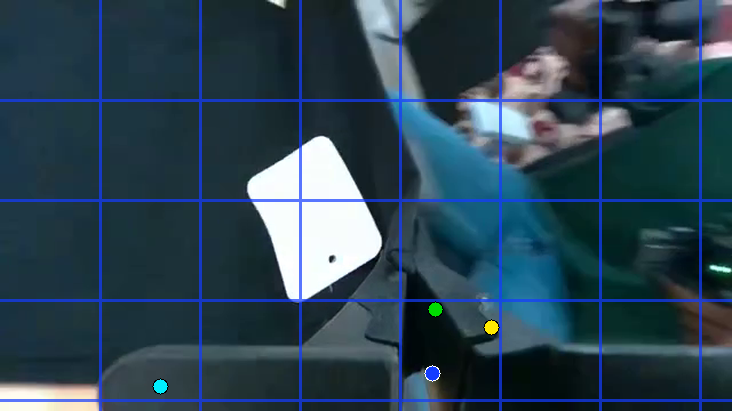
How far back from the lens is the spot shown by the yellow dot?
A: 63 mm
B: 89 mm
A
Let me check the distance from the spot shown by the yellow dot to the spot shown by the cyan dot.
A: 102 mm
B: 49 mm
B
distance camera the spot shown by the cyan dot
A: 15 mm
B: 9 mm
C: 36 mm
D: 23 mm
C
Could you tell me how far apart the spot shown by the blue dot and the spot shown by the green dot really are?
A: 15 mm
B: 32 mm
A
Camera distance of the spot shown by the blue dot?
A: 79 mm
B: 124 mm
A
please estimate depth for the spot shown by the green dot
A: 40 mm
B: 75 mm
B
